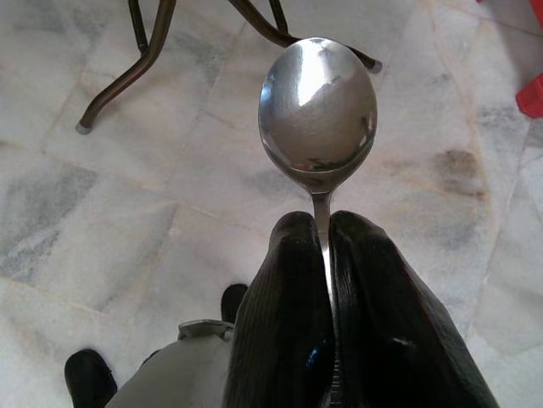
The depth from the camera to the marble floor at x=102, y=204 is 0.675 meters.
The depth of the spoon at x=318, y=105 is 0.106 meters.
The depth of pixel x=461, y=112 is 0.717 meters.
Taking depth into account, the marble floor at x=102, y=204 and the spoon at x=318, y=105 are 0.668 meters apart.
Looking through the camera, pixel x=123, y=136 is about 0.704 meters away.
